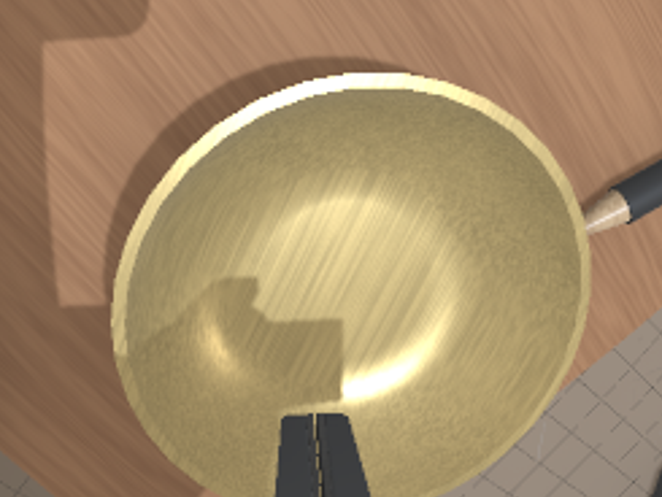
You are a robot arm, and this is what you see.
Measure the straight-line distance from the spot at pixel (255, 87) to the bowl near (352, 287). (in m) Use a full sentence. Measured in 3D, the distance from the spot at pixel (255, 87) to the bowl near (352, 287) is 0.058 meters.
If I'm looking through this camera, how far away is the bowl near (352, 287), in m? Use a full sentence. The depth at the bowl near (352, 287) is 0.190 meters.
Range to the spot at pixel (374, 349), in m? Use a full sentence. The spot at pixel (374, 349) appears at a camera distance of 0.198 meters.
